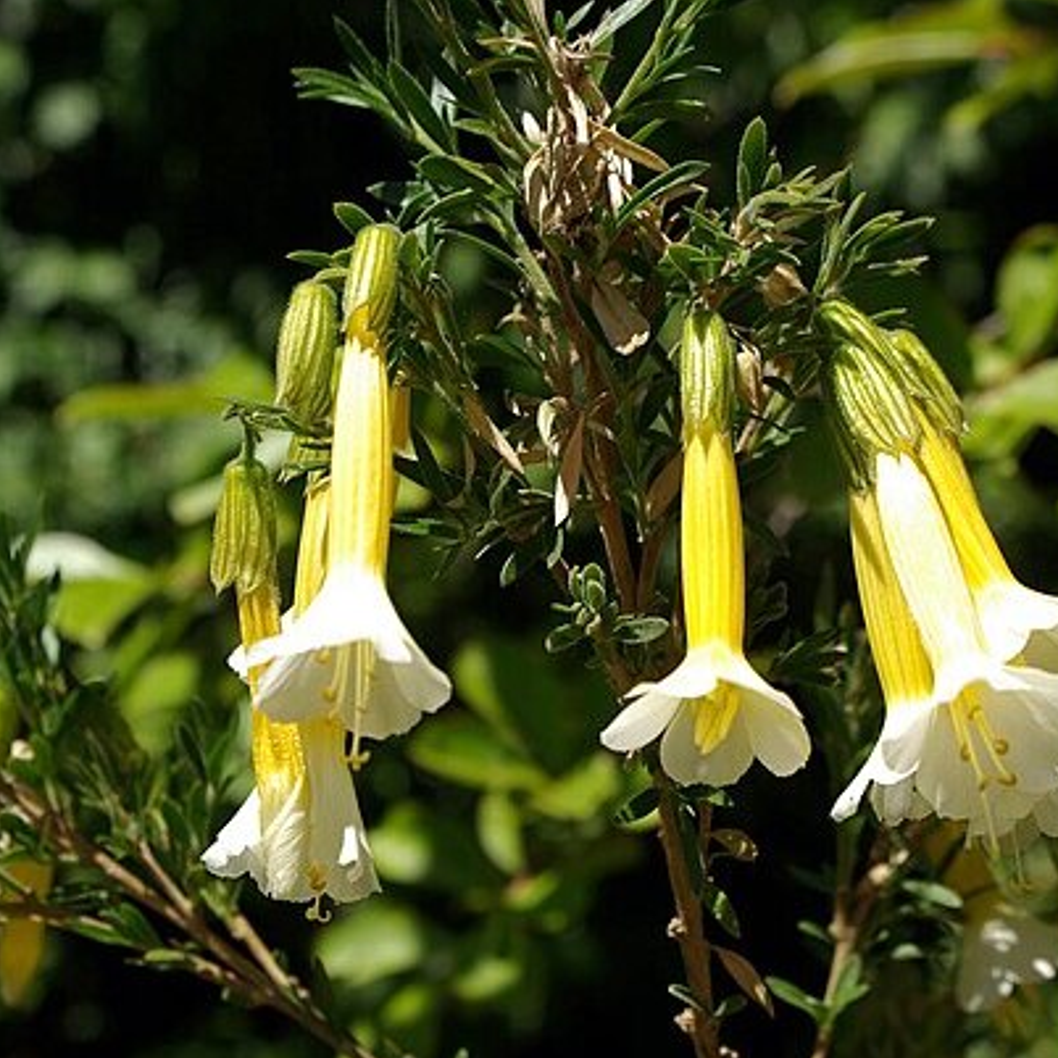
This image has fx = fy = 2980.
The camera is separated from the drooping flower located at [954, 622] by four hundred sixty-seven millimetres.
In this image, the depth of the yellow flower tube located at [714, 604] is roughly four hundred sixty-five millimetres.
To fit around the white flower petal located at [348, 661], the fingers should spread thirty-one millimetres.
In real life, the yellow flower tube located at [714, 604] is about seventy-three millimetres long.
